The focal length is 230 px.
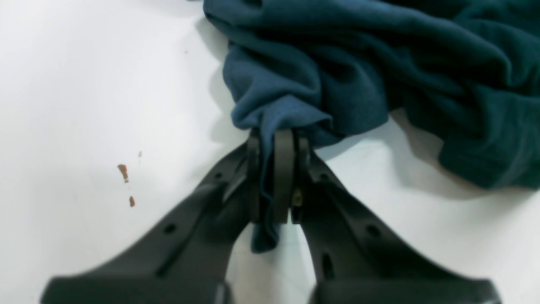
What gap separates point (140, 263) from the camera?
5.2cm

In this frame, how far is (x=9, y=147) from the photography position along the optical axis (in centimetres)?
13.6
